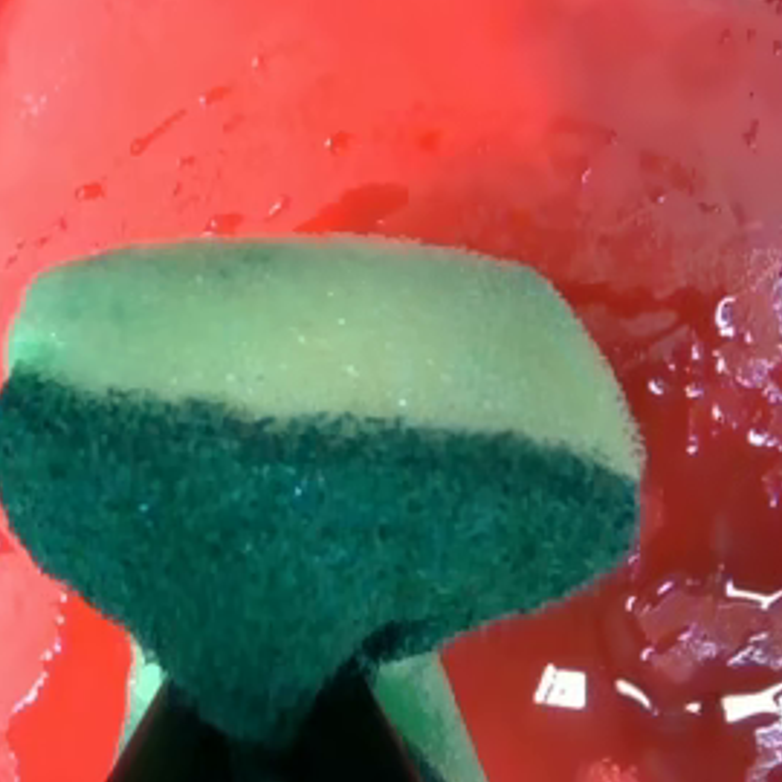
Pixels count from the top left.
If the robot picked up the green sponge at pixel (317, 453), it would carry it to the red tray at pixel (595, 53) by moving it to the right in the frame.
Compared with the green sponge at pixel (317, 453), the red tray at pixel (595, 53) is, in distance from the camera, farther.
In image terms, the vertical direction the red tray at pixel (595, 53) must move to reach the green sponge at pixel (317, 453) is down.
